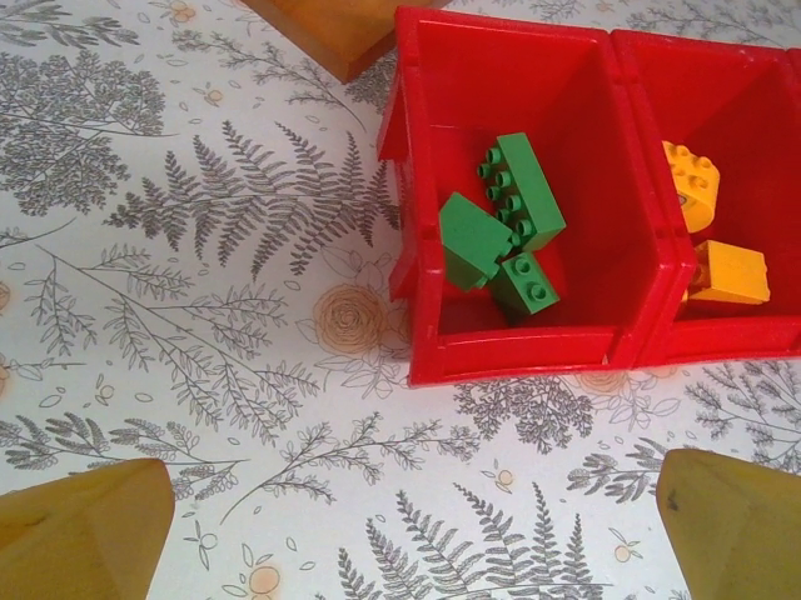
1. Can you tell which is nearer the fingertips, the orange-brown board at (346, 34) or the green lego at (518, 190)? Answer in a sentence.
The green lego is closer.
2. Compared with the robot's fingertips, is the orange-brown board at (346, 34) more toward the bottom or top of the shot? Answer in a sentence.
The orange-brown board at (346, 34) is closer to the top edge than the robot's fingertips.
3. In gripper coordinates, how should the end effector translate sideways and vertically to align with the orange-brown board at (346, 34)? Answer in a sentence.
It's 1.6 inches left and 3.5 inches up.
